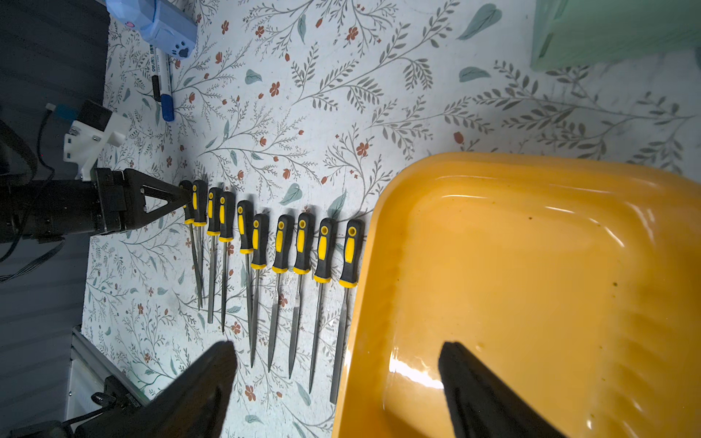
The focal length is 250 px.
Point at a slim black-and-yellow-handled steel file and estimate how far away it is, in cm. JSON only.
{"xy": [286, 221], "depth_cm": 27.2}
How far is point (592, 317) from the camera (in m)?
0.159
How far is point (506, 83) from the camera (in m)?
0.190
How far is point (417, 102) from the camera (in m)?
0.222
